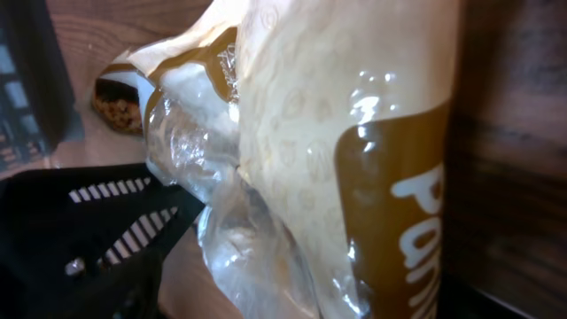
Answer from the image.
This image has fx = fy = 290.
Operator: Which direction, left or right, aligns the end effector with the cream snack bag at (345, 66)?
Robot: Right.
